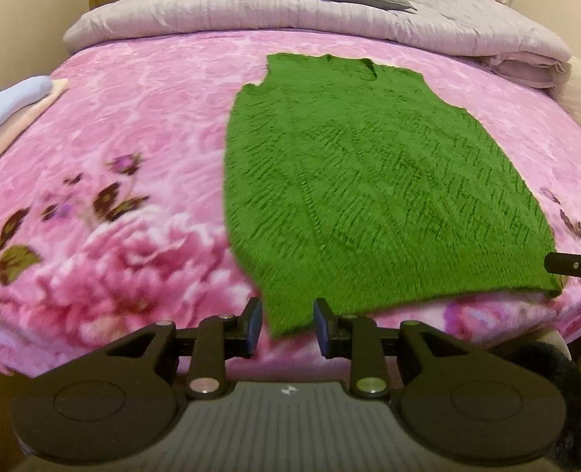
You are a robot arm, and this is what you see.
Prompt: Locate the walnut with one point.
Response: I can't find the walnut in this picture.

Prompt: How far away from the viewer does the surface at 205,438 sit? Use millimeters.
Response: Somewhere near 44mm.

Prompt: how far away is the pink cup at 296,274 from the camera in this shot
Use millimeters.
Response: I don't see the pink cup anywhere in the frame.

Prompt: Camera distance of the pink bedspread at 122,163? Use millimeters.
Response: The pink bedspread at 122,163 sits about 277mm away.

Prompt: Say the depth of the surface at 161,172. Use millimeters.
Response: Maybe 273mm.

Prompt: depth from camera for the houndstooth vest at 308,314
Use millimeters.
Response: This photo doesn't show any houndstooth vest.

